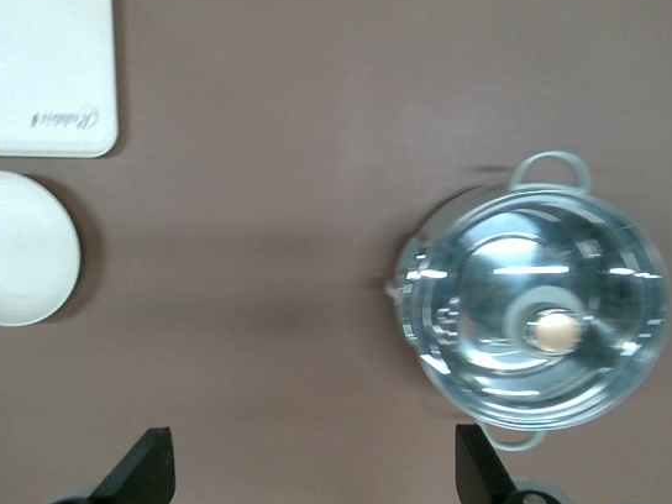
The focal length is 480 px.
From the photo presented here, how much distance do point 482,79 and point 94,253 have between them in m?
0.530

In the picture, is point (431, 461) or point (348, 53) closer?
point (348, 53)

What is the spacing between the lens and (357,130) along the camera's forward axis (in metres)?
0.574

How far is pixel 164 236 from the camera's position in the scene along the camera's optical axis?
615 mm

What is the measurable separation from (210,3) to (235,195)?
22.8 cm

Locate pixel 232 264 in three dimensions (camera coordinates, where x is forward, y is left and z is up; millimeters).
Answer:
(612, 131, -17)

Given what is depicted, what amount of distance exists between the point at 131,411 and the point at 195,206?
29.9 centimetres

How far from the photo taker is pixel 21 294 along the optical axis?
64.0cm

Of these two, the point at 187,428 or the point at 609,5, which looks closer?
the point at 609,5

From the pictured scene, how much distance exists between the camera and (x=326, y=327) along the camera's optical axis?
61.3 centimetres

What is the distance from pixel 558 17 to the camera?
536 mm

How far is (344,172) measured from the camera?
0.583 metres

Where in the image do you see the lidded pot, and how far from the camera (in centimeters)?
[539, 323], 40.9 centimeters

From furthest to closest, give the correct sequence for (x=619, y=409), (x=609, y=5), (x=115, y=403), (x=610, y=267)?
1. (x=115, y=403)
2. (x=619, y=409)
3. (x=609, y=5)
4. (x=610, y=267)

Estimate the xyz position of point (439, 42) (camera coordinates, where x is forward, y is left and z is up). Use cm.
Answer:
(55.2, -11.9, 24.2)

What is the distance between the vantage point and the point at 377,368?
2.015ft

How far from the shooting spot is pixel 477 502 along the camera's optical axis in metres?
0.123

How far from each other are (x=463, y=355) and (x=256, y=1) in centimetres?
47.2
